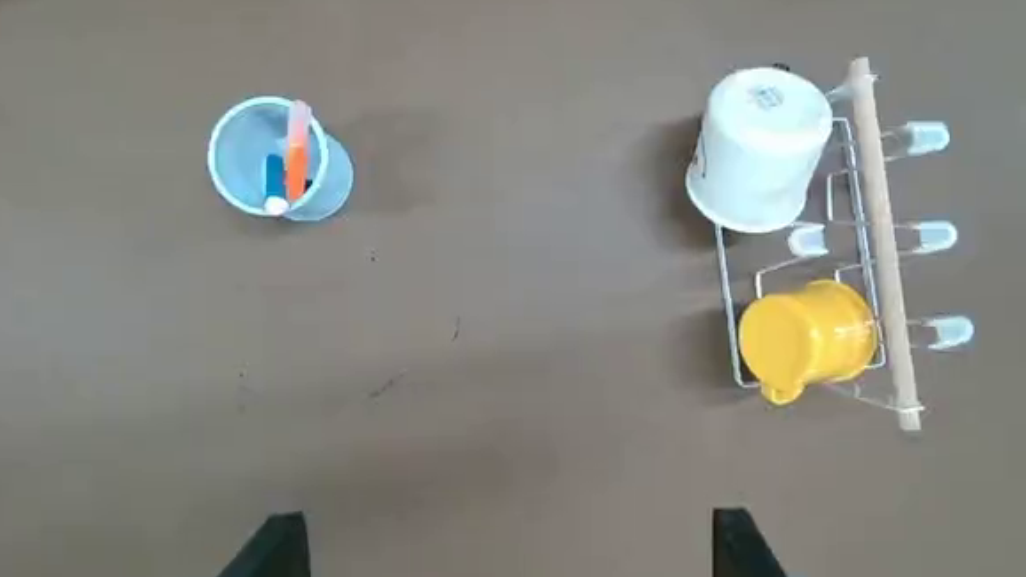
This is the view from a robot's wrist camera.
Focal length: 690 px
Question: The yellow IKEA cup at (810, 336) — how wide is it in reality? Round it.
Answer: 7 centimeters

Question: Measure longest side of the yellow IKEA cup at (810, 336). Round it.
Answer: 10 centimeters

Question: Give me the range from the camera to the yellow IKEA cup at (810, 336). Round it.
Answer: 46 centimeters

